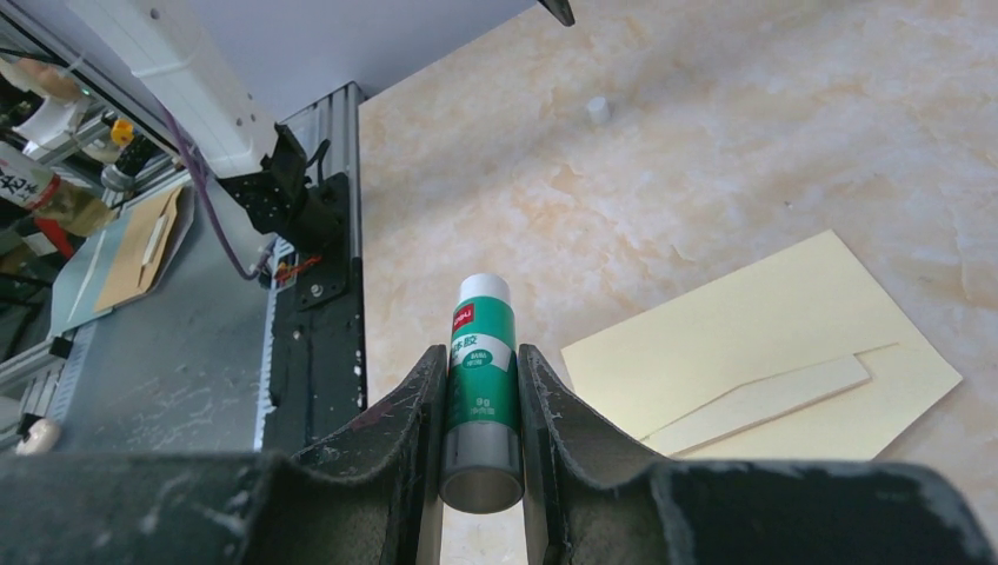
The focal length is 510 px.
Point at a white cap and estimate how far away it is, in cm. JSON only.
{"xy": [483, 285], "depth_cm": 16.0}
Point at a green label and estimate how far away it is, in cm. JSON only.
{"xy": [483, 394], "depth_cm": 12.3}
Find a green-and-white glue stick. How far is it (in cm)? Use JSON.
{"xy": [483, 462], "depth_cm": 10.8}
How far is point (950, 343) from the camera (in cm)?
30.8
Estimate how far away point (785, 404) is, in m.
0.328
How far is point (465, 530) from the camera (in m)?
0.378
